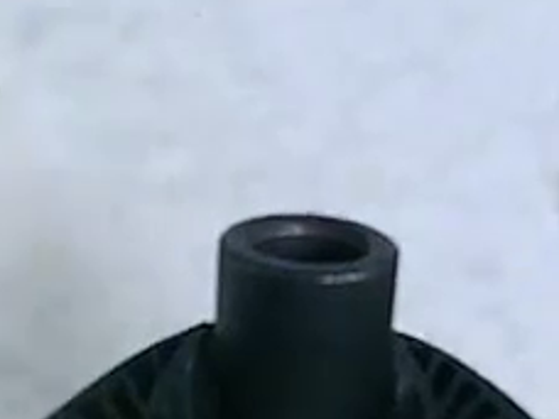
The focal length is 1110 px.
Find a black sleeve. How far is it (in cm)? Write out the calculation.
Pixel: (307, 290)
Opposite edges: (216, 398), (393, 403)
Span in the image = sqrt((393 - 216)**2 + (403 - 398)**2) = 177 px
Actual span ~ 1.9 cm
Depth = focal length * actual span / span in the image = 1110 * 1.9 / 177 = 11.9 cm
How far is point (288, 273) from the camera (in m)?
0.115
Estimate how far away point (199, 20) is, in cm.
24.9
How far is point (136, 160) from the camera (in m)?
0.223
